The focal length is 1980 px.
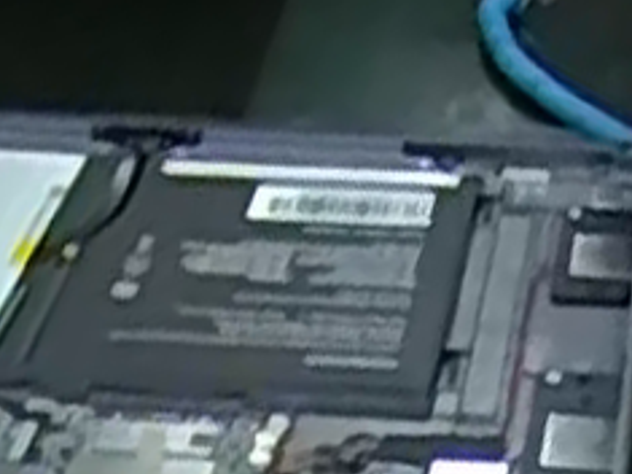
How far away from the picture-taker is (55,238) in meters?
0.476

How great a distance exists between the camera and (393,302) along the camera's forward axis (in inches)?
17.38

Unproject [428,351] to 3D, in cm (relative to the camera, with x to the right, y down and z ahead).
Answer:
(2.4, 2.5, 42.6)

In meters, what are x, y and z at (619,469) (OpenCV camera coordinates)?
(0.059, 0.046, 0.384)

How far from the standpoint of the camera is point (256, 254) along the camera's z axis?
463 millimetres

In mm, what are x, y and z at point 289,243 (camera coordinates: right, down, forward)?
(-6, 2, 465)

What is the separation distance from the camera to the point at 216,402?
0.419 metres

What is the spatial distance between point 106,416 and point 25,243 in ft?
0.235

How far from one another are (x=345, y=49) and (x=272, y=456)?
12.10 inches

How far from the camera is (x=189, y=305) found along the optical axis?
44.7cm

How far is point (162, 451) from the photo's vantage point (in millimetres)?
405

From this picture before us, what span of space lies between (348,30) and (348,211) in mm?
222

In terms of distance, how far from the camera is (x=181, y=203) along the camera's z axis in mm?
485

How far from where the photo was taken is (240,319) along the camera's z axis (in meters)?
0.442

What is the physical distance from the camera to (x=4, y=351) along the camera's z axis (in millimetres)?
435
